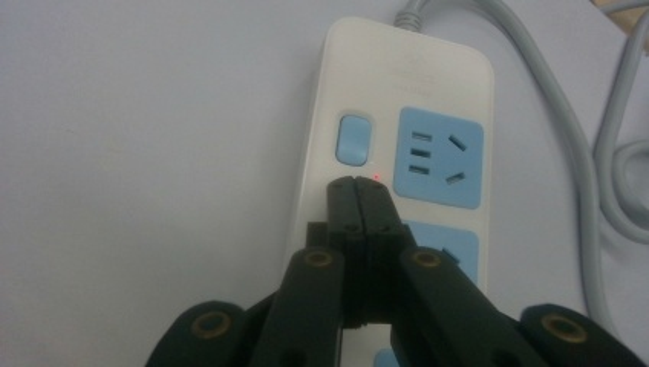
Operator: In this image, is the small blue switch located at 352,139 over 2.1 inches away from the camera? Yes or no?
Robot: Yes
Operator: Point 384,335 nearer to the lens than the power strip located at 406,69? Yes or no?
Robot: Yes
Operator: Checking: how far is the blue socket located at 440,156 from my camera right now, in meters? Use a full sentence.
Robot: Looking through the camera, the blue socket located at 440,156 is about 0.123 meters away.
